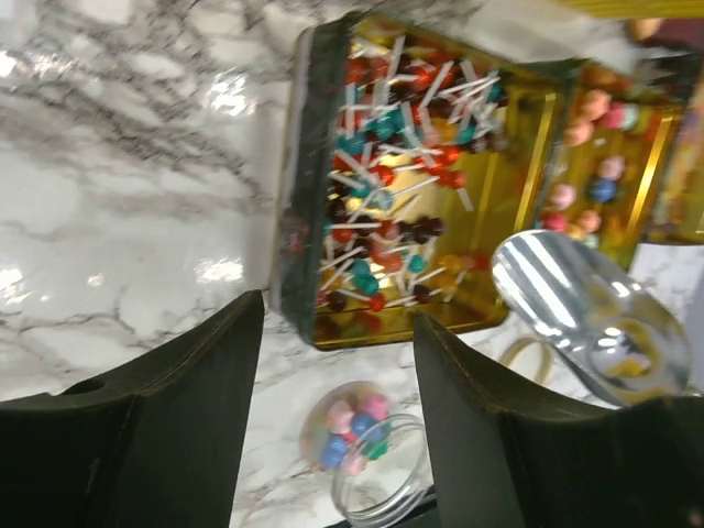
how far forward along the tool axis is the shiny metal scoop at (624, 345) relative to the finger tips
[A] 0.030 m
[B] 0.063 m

A

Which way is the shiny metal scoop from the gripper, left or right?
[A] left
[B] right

B

